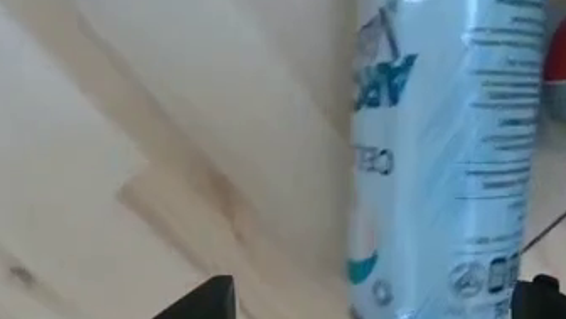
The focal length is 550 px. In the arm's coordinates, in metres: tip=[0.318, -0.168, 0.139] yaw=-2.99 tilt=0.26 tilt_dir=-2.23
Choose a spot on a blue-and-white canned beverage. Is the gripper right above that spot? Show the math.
Blue-and-white canned beverage: pixel (445, 157)
Going straight down, the gripper lands at: (290, 199)
Gap right in the picture ≈ 0.030 m
Gap up in the picture ≈ 0.026 m
Picture right, in the arm's axes = (cos(yaw), sin(yaw)) = (cos(-2.99), sin(-2.99)) = (-0.989, -0.151)
Picture up, in the arm's axes = (-sin(yaw), cos(yaw)) = (0.151, -0.989)
Move = gap right * picture right + gap up * picture up = 0.030 * (-0.989, -0.151) + 0.026 * (0.151, -0.989) = (-0.026, -0.030) m
Goal = tip + move = (0.318, -0.168) + (-0.026, -0.030) = (0.292, -0.198) m
Distance to move = sqrt((-0.026)^2 + (-0.030)^2) = 0.040 m
Lined up (within 0.02 m)? 0.040 >= 0.02, so no
